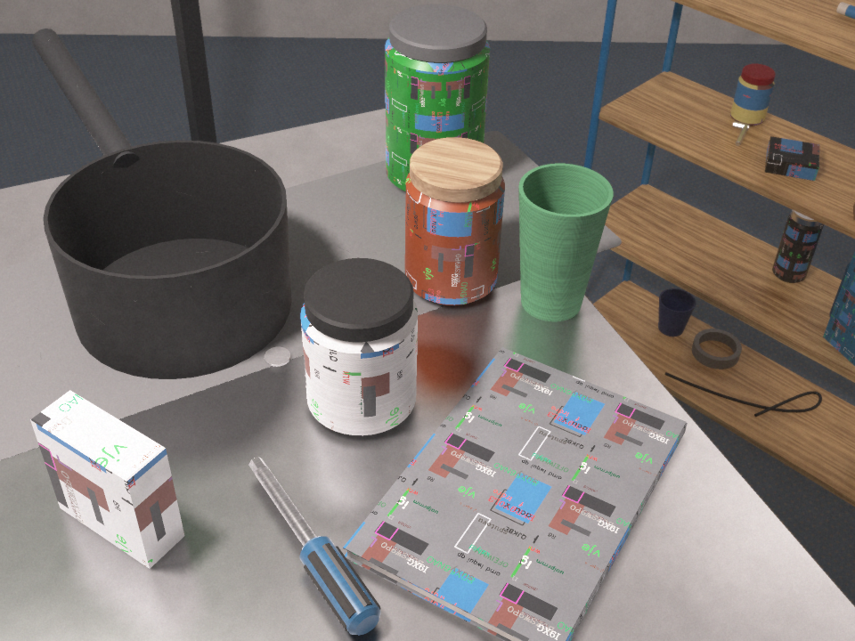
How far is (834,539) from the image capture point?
5.943ft

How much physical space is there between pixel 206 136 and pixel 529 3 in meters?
1.36

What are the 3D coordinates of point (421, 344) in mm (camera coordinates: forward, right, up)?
(781, -4, -18)

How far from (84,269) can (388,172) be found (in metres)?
0.32

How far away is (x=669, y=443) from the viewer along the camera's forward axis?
69.8 centimetres

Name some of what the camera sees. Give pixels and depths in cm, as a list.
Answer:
- jar (433, 81): 84.0 cm
- cup (559, 237): 74.0 cm

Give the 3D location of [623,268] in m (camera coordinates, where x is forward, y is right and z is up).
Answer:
(2.367, 0.445, 0.118)

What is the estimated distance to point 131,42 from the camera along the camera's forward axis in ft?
10.28

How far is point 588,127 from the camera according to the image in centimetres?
282.2

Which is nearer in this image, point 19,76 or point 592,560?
point 592,560

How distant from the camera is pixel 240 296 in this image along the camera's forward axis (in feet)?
2.37

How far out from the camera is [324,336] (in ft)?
2.16

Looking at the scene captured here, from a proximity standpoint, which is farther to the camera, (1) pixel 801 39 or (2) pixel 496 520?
(1) pixel 801 39

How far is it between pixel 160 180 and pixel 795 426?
4.973 feet

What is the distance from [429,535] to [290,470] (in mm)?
109

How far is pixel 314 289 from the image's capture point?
0.67 meters

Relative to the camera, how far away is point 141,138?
2.73 metres
